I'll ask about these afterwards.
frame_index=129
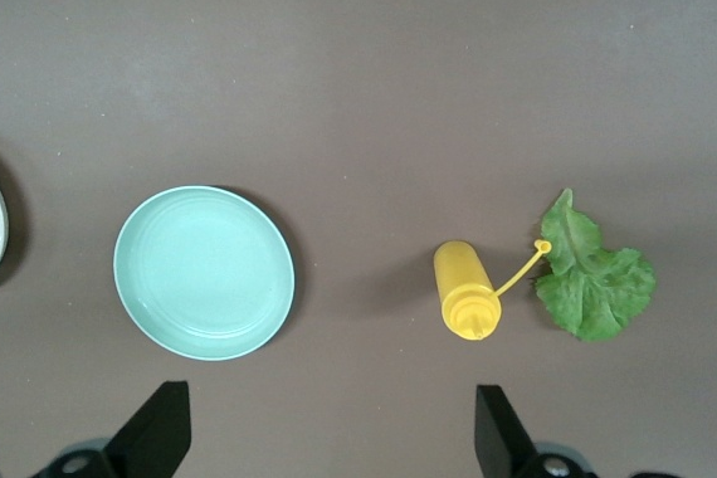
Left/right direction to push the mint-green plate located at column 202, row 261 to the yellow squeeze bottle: right.
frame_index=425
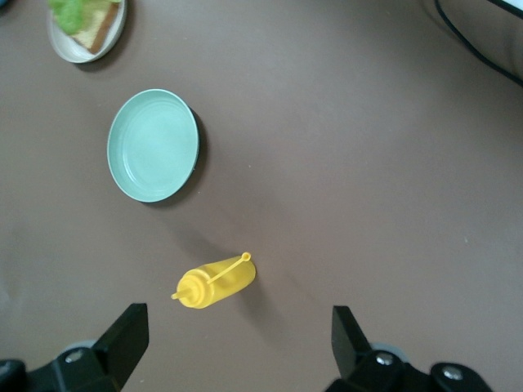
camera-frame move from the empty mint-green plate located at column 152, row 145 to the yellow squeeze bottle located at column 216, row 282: 14.7 cm right, 19.4 cm down and 19.9 cm back
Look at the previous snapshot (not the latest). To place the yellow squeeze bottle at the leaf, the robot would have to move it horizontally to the right in the image.
